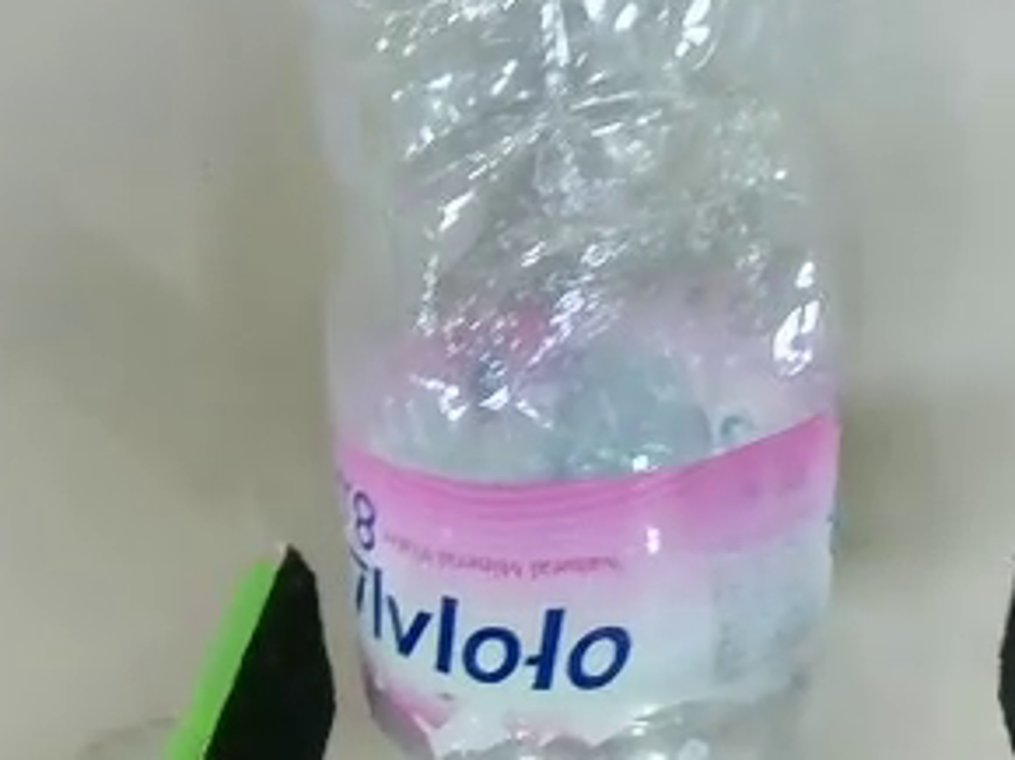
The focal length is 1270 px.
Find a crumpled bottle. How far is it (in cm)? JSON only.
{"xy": [568, 341], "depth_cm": 11.1}
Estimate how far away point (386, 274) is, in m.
0.113
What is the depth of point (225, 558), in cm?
16.6
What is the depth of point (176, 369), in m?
0.158
